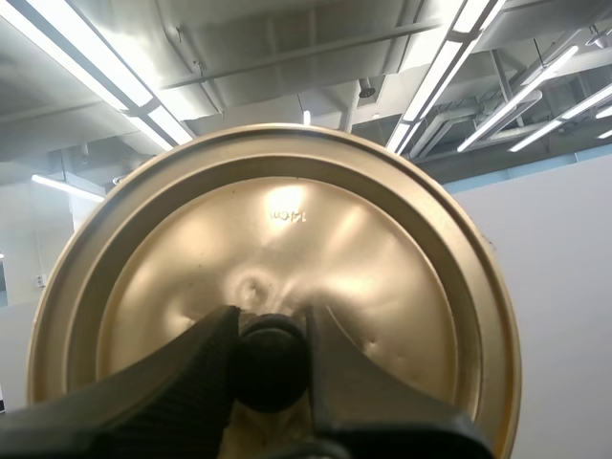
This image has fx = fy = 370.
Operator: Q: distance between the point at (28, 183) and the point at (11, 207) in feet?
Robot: Roughly 0.9 feet.
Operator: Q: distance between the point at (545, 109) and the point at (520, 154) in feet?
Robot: Roughly 2.5 feet.
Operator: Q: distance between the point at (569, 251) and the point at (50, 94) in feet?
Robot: Roughly 8.5 feet.
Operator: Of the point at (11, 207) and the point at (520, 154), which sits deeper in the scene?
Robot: That would be the point at (520, 154).
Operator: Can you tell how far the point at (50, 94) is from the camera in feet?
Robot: Roughly 7.0 feet from the viewpoint.
